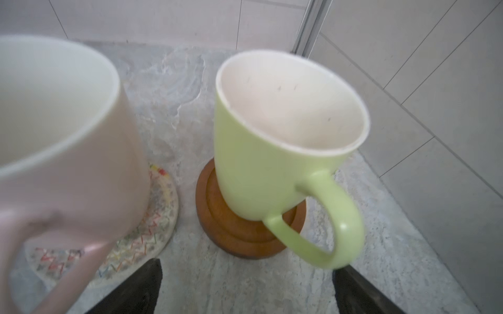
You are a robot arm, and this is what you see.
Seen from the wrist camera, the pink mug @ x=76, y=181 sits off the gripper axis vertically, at 5.5cm up.
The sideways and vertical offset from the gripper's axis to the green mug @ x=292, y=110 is 3.6cm right and 6.4cm up.
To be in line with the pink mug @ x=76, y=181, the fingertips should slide 6.2cm left.
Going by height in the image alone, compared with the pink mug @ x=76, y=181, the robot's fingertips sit lower.
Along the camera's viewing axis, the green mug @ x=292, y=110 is 13.4cm out.
